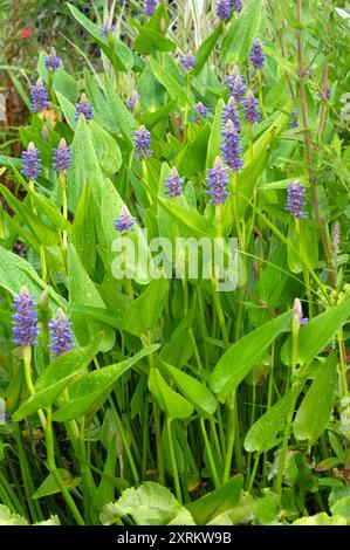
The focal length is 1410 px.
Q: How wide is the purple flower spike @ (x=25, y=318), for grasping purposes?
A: About 0.03 m.
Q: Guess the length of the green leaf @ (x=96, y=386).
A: About 0.18 m.
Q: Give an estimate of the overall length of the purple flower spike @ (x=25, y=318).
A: About 0.08 m.
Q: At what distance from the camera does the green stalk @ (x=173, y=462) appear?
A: About 2.14 m.
